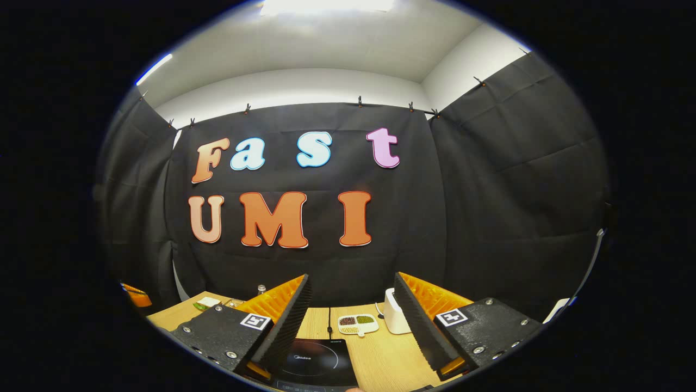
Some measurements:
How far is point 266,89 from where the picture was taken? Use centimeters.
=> roughly 126.4 cm
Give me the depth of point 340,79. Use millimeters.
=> roughly 1475 mm
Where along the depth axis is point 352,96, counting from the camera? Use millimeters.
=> roughly 1457 mm
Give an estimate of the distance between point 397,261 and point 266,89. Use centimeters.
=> roughly 203.0 cm
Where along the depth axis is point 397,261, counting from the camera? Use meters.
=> roughly 0.885 m
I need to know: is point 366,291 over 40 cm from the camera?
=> yes
